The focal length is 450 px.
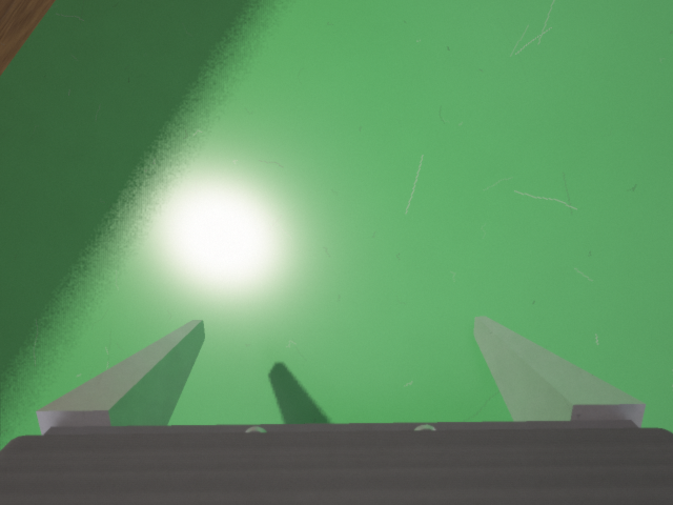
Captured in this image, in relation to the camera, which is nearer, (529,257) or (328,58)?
(529,257)

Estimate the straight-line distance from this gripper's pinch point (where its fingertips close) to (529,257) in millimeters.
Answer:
80

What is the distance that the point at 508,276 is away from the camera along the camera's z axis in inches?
6.85

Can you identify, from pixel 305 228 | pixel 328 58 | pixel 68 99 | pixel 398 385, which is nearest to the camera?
pixel 398 385

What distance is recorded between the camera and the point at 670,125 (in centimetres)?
17.6

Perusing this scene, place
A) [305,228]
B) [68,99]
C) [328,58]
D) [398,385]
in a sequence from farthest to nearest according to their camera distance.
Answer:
[68,99]
[328,58]
[305,228]
[398,385]

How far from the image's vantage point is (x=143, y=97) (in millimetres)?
241

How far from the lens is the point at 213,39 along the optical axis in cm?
24.2

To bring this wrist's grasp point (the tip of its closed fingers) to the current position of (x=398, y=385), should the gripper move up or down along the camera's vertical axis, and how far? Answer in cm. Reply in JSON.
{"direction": "down", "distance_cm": 2.4}

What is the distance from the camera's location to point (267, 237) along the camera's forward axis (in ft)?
0.661

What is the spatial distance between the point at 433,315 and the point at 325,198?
7.0cm

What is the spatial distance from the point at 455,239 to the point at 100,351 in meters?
0.167

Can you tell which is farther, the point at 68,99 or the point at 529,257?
the point at 68,99

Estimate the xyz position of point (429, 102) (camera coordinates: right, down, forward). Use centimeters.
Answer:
(4.2, -6.8, 20.2)

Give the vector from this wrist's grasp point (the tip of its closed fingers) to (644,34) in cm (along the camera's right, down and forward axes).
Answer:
(13.0, -12.0, 2.8)

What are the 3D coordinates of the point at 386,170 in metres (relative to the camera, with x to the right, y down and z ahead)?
(0.022, -0.036, 0.198)

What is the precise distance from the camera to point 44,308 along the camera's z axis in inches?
8.56

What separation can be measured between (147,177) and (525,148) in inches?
7.06

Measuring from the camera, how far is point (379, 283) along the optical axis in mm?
185

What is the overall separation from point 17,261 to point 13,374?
5.7 cm

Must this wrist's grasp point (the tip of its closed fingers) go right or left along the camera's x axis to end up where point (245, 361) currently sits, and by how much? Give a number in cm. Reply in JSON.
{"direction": "left", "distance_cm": 3.9}

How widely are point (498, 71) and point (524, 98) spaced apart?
0.018 metres

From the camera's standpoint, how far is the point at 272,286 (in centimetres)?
19.4

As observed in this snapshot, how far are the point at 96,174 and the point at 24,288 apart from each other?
0.221ft

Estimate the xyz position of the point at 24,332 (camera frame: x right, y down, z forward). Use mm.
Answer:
(-151, 39, 216)

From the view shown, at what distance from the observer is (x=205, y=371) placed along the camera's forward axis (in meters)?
0.190

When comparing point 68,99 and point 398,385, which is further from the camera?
point 68,99
